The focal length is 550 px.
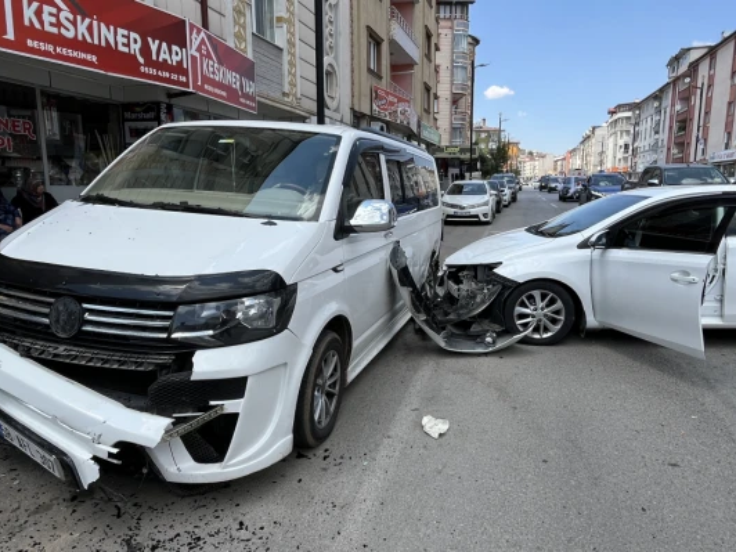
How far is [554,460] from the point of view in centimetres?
325

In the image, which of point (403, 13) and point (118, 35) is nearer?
point (118, 35)

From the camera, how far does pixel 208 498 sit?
2.91 metres

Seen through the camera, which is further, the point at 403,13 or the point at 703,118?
the point at 703,118

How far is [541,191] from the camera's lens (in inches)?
2470

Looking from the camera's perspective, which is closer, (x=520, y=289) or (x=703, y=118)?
(x=520, y=289)

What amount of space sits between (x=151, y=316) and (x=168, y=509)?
1.04m

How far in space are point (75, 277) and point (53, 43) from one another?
5761mm

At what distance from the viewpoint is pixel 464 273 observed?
5849 millimetres

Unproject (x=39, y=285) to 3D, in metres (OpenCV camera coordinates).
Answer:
(-1.54, 0.05, 2.67)

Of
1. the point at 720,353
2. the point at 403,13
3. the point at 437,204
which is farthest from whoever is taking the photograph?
the point at 403,13

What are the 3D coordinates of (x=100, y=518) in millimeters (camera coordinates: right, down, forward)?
(-1300, 1180, 2756)

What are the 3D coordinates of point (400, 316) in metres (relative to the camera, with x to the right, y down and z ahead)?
(0.31, 0.37, 5.12)

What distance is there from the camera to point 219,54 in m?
10.4

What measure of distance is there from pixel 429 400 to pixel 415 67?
98.0 ft

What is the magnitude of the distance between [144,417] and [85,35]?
678 cm

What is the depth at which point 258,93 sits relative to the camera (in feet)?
42.7

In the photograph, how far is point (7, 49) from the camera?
6.35 meters

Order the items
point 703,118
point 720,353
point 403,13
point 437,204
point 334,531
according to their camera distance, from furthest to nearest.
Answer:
point 703,118 > point 403,13 > point 437,204 > point 720,353 > point 334,531

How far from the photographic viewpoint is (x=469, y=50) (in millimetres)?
63768

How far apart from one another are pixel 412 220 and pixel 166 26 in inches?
237

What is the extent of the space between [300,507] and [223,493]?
1.43ft

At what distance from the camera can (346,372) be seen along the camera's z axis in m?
3.71
